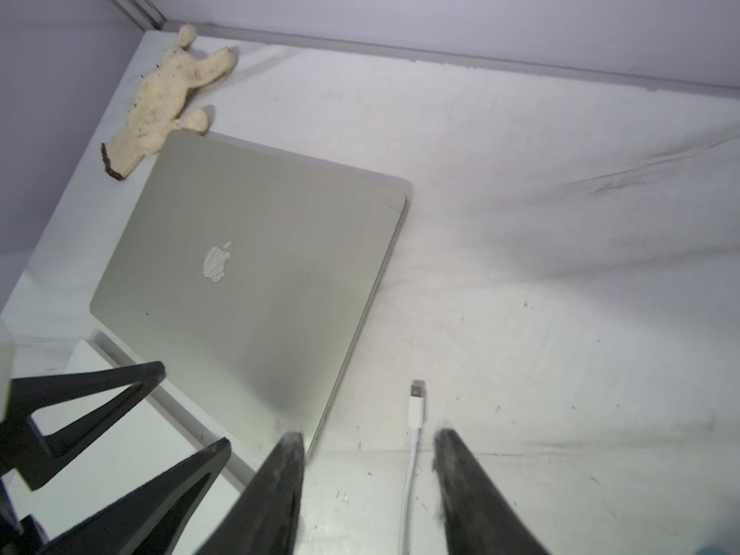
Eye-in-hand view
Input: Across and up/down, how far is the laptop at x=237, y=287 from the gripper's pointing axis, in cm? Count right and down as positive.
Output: [-11.6, 4.6]
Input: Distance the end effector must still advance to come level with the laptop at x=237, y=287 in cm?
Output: 17.7
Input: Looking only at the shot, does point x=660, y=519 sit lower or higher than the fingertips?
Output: lower
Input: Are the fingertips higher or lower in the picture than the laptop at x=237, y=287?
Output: lower
